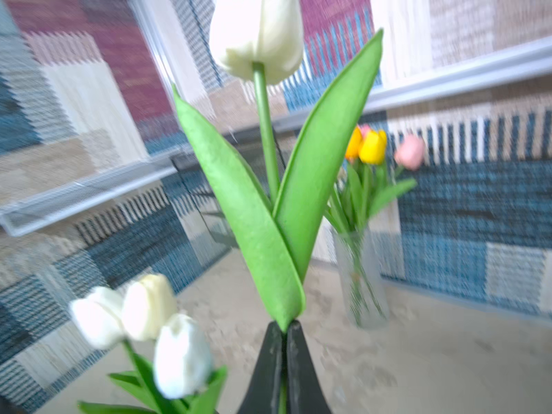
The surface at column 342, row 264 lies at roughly 43.6 centimetres from the camera.
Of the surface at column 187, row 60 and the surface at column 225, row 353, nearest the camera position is the surface at column 225, row 353.
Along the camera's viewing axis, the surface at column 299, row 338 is 8.1 centimetres out.
